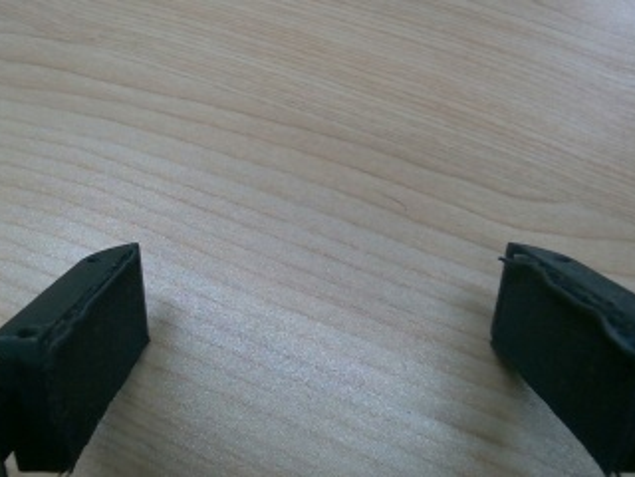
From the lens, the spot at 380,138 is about 13.0 cm away.
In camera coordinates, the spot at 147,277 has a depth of 10.4 cm.
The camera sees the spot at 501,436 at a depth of 9.4 cm.
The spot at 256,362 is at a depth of 9.7 cm.
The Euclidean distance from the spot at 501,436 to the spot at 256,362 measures 5.4 cm.
